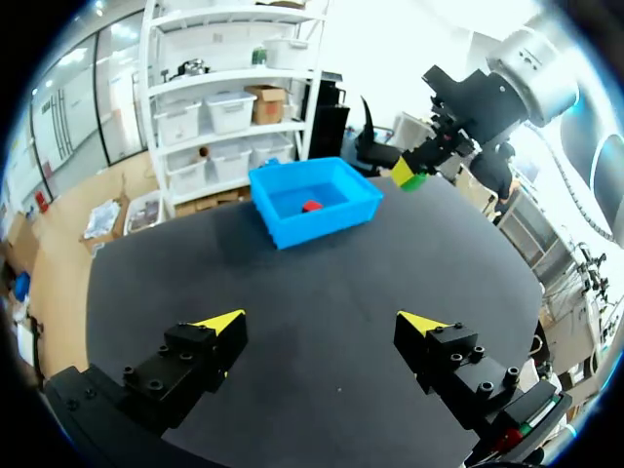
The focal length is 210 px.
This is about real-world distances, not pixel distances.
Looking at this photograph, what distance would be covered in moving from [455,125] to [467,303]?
35.5 centimetres

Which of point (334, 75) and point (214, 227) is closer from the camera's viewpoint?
point (214, 227)

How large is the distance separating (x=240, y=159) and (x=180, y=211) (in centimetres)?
61.5

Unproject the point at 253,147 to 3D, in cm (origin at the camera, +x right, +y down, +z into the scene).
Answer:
(-51.5, -70.0, 141.8)

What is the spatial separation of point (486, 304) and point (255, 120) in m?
1.531

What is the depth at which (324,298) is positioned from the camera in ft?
1.001

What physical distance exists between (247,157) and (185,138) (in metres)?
0.483

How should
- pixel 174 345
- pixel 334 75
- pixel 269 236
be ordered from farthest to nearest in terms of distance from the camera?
1. pixel 334 75
2. pixel 269 236
3. pixel 174 345

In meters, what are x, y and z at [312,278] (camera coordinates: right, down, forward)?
(-0.014, 0.064, 0.327)

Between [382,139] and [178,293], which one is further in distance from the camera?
[382,139]

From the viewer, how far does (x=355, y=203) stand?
0.368 meters

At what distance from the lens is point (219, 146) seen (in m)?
1.293

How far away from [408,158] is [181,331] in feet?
0.760

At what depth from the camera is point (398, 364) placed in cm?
24.5

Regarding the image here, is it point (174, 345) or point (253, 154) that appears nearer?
point (174, 345)

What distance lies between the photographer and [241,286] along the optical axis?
29.3 cm

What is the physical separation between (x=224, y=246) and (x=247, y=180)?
1254 millimetres

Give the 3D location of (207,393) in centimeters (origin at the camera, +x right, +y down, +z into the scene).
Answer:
(-14.5, 19.7, 17.6)

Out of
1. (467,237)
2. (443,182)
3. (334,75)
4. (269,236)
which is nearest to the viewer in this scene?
(269,236)

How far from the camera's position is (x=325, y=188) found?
499mm

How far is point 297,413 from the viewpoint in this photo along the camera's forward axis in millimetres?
184

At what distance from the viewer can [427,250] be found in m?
0.419

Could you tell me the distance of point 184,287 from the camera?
0.268 m
